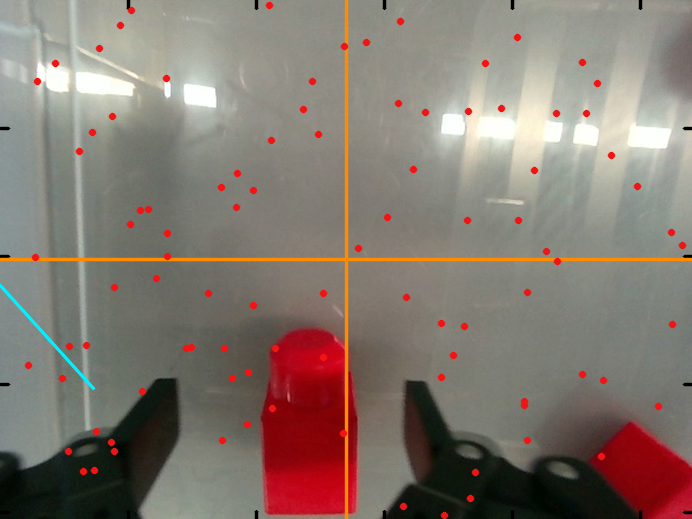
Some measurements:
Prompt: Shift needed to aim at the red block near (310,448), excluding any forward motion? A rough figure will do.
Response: 8 mm right and 1 mm down

